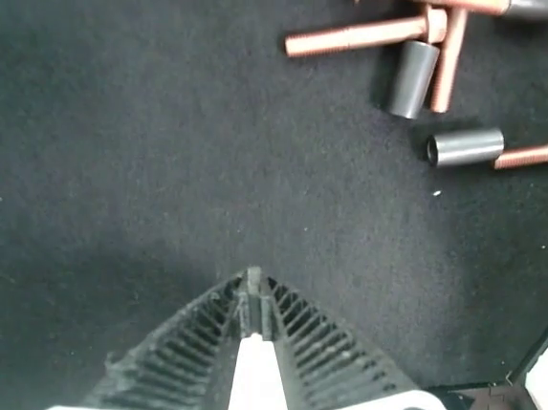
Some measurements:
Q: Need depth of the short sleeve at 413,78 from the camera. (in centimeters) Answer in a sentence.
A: The camera depth at the short sleeve at 413,78 is 21 cm.
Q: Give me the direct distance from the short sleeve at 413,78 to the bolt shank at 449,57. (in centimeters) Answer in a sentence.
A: Between the short sleeve at 413,78 and the bolt shank at 449,57, the distance is 2 cm.
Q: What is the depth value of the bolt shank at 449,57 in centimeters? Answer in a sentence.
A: Looking through the camera, the bolt shank at 449,57 is about 21 cm away.
